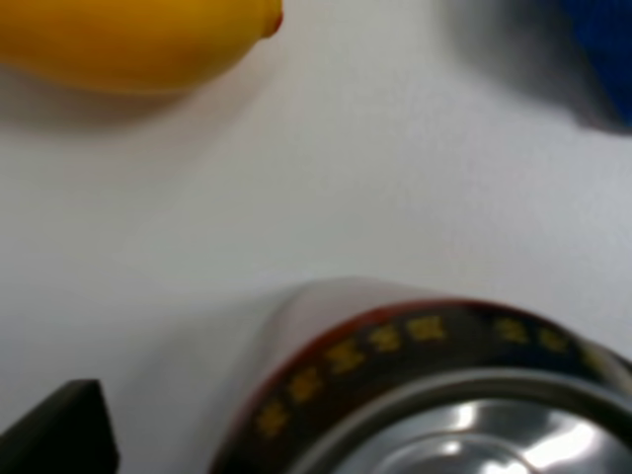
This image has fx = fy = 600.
- Relative to the camera, is point (238, 319) farther off than point (192, 20)? Yes or no?
- Yes
